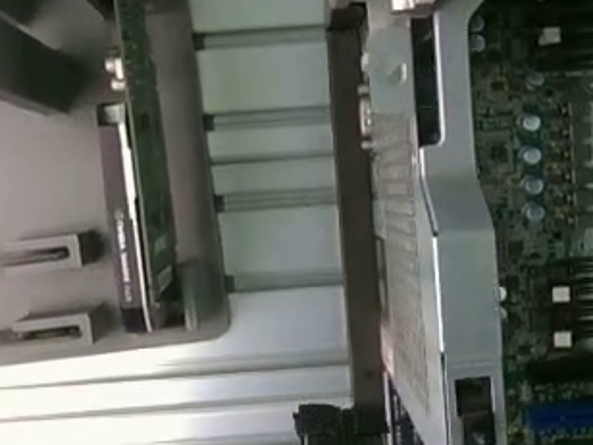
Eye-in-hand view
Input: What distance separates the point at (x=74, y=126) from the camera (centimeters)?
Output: Roughly 36.0 cm.
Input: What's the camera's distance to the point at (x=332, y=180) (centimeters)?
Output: About 37.0 cm.
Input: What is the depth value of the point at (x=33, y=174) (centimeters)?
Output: 36.1 cm.
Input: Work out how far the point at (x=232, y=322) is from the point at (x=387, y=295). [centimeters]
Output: I get 8.9 cm.
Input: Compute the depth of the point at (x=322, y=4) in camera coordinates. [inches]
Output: About 14.5 in from the camera.
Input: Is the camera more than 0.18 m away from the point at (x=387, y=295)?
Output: Yes
